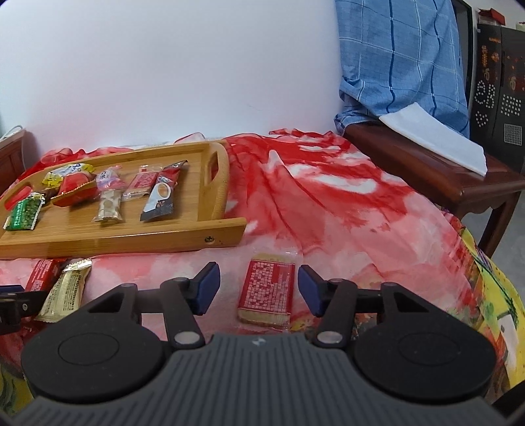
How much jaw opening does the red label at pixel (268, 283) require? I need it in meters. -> approx. 0.036 meters
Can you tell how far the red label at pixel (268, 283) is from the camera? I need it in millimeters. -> approx. 175 millimeters
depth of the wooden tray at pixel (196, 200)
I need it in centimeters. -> approx. 26.7 centimeters
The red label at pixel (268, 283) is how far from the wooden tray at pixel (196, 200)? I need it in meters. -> approx. 0.137 meters
